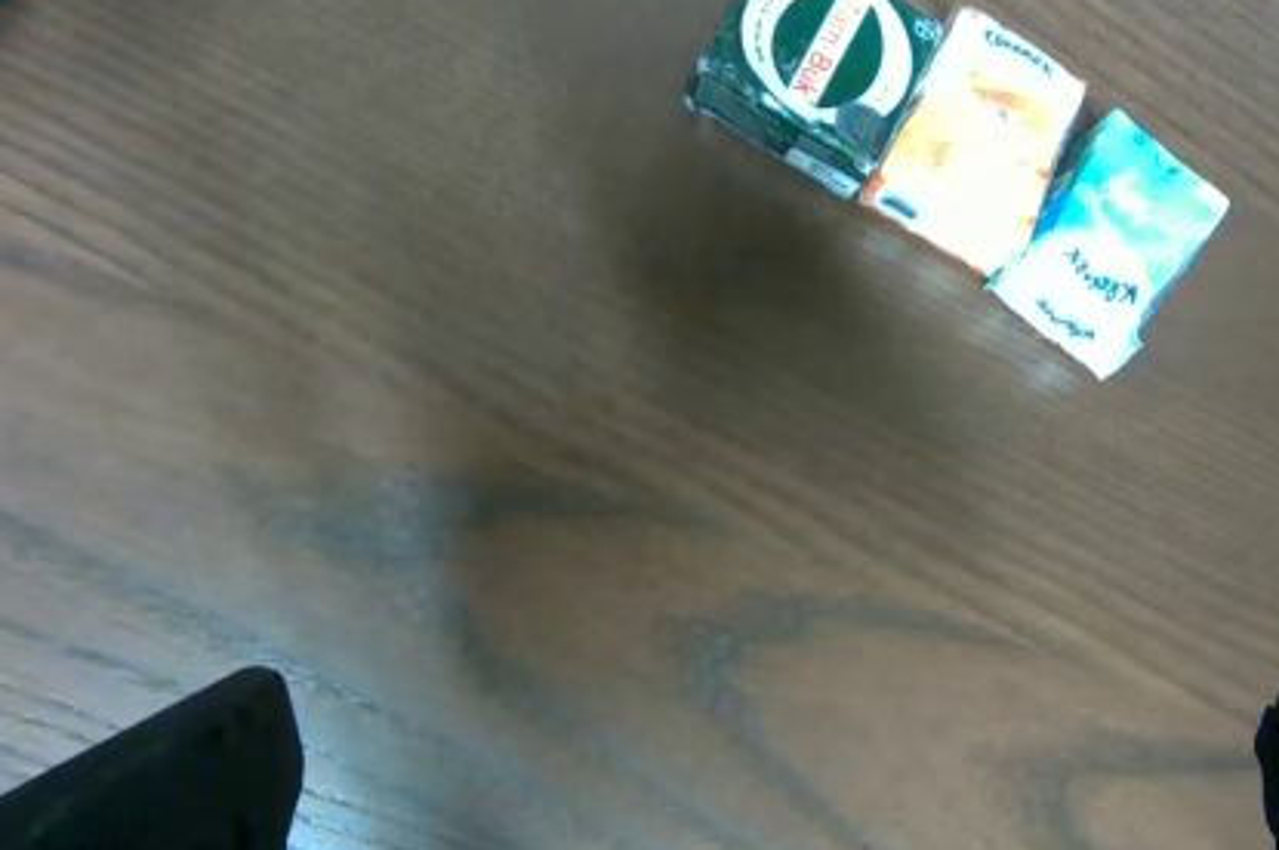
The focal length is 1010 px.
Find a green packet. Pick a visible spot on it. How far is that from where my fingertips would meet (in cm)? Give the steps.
Where the fingertips would meet: pixel (760, 732), depth ≈ 9.5 cm
Green packet: pixel (815, 56), depth ≈ 30.6 cm
Forward = object depth − fingertip depth = 30.6 − 9.5 = 21.1 cm
Right of the fingertips ≈ 1.4 cm
Down from the fingertips ≈ -13.2 cm
Straight-line distance = √(forward² + right² + down²) = √(21.1² + 1.4² + (-13.2)²) = 24.9 cm
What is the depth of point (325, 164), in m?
0.28
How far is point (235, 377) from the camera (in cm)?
26.0
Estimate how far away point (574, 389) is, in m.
0.28
